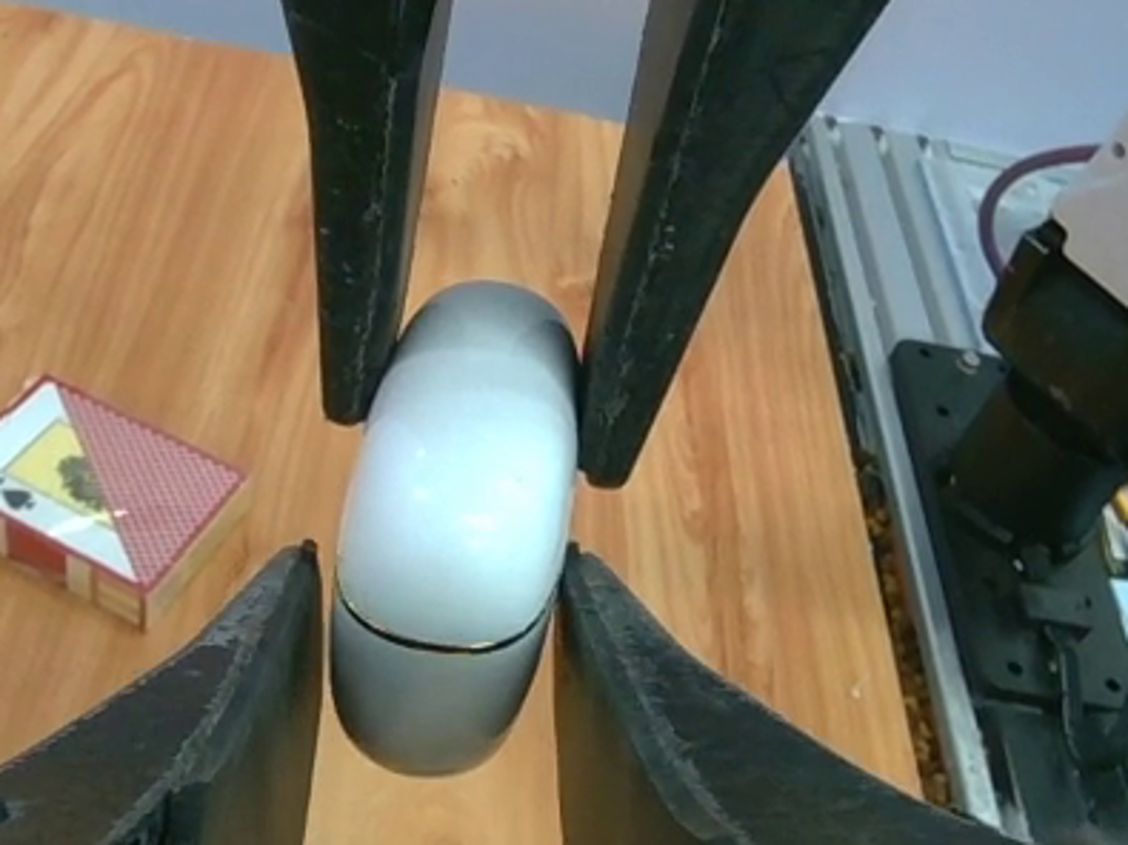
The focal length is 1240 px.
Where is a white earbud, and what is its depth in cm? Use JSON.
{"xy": [466, 472], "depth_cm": 11.9}
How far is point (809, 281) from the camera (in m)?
0.632
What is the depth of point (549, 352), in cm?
13.4
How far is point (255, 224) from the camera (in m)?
0.583
